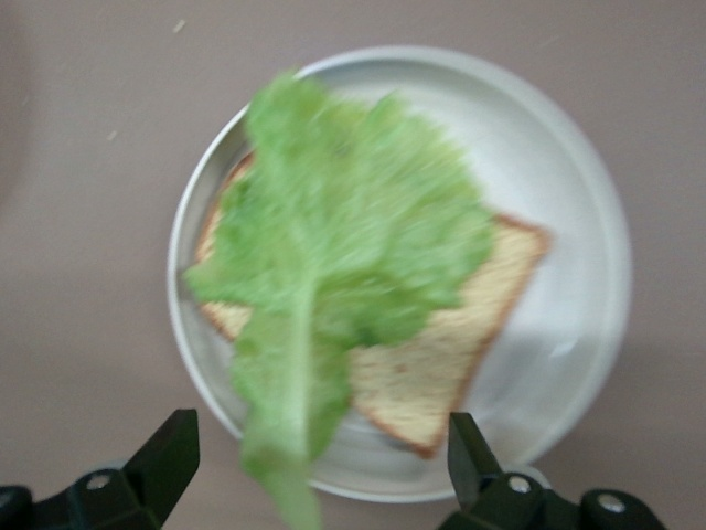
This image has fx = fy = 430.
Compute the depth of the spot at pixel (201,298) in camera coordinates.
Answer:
It's roughly 7.6 inches from the lens.
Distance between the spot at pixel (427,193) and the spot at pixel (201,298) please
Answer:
About 4.4 inches.
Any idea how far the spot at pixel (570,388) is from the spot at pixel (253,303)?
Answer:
~5.5 inches
